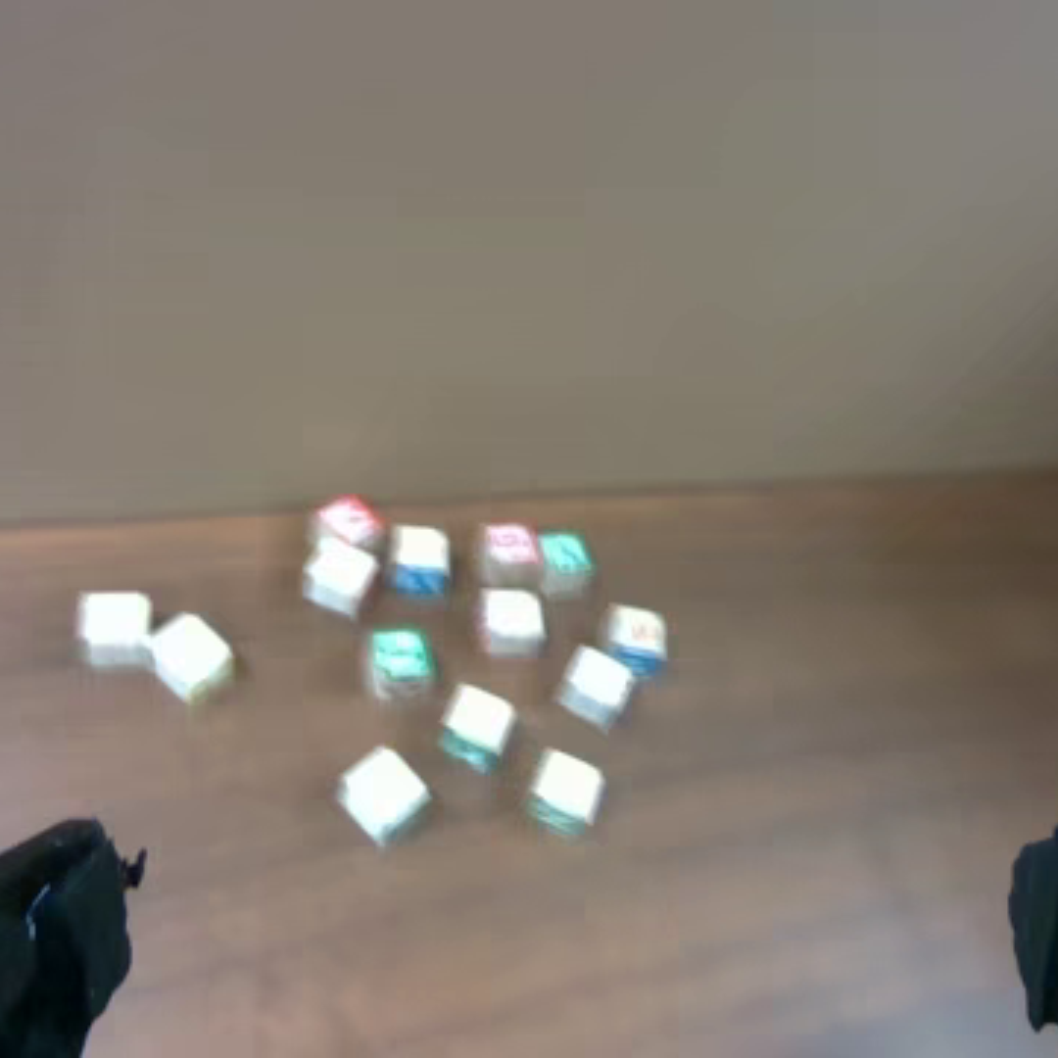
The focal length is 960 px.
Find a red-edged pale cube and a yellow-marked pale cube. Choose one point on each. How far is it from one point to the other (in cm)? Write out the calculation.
Red-edged pale cube: at (345, 518), depth ≈ 60.0 cm
Yellow-marked pale cube: at (189, 648), depth ≈ 52.1 cm
Gap across the image ≈ 9.7 cm
Depth gap = 60.0 − 52.1 = 7.9 cm
Distance = √(gap across the image² + depth gap²) = √(9.7² + 7.9²) = 12.5 cm
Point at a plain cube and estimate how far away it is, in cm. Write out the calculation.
Pixel: (380, 789)
Edge pixels: (353, 766), (411, 824)
Apparent span = √((411 − 353)² + (824 − 766)²) = 82 px
Physical span ≈ 4.3 cm
Depth = focal length × physical span ÷ apparent span = 960 × 4.3 ÷ 82 = 50.3 cm
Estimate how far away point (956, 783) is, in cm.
64.4
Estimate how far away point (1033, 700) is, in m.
0.712
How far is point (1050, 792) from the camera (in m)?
0.662
